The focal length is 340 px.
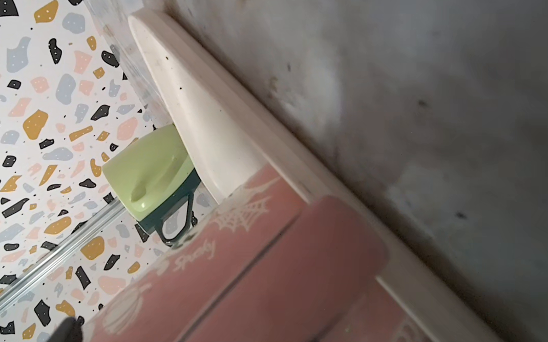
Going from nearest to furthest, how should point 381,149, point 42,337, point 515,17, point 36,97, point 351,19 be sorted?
1. point 515,17
2. point 351,19
3. point 381,149
4. point 36,97
5. point 42,337

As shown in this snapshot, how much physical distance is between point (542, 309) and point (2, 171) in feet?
2.314

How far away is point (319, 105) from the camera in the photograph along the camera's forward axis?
0.343 feet

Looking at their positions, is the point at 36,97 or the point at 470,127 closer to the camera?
the point at 470,127

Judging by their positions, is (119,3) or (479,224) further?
(119,3)

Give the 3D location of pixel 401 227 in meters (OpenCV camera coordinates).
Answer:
(0.034, 0.015, 0.116)

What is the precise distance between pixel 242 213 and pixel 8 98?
0.535 metres

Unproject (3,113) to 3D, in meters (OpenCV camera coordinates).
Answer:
(-0.436, -0.084, 0.463)

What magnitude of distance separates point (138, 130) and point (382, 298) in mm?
719

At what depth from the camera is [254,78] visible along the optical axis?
0.127m

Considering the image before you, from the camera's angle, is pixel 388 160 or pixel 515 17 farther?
pixel 388 160

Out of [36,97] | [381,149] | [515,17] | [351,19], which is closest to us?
[515,17]

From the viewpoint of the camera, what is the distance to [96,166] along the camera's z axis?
2.338ft

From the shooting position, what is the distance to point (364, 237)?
0.082 meters

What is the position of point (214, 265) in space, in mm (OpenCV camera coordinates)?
(-21, 29, 118)

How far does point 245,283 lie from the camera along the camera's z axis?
0.072 m

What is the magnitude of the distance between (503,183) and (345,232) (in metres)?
0.027

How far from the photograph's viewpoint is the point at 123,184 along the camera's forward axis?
1.228 ft

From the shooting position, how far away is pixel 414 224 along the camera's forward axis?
0.358ft

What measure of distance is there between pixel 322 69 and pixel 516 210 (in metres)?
0.045

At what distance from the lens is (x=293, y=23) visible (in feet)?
0.288

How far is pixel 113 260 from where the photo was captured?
82.4cm

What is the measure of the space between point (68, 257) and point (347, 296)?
0.938 meters
